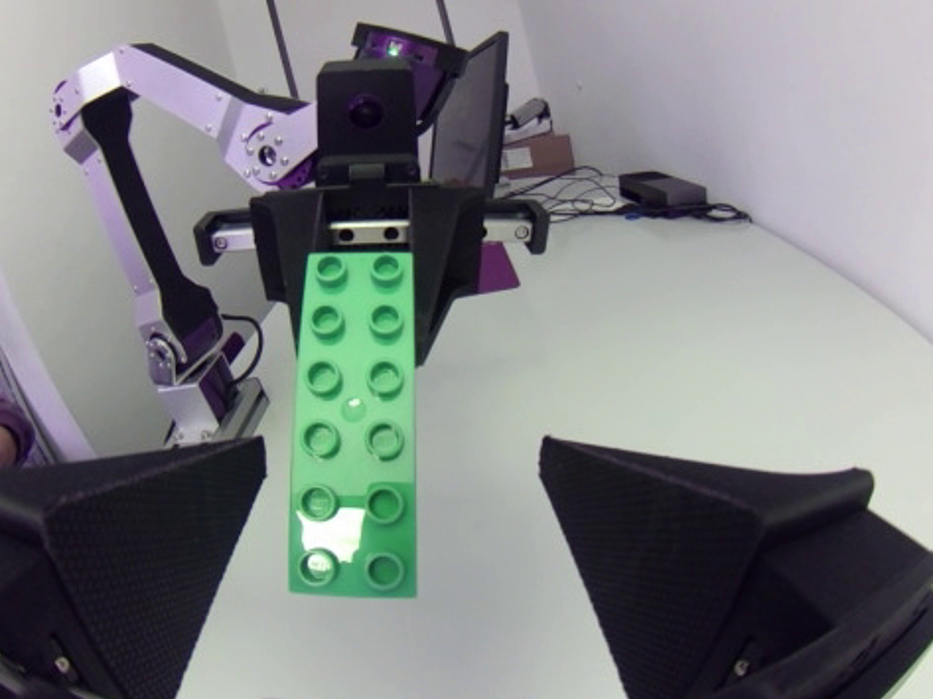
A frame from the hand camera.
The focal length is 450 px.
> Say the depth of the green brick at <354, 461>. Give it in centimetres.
About 10.4 centimetres from the camera.
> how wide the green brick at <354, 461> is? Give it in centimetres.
Roughly 2.9 centimetres.
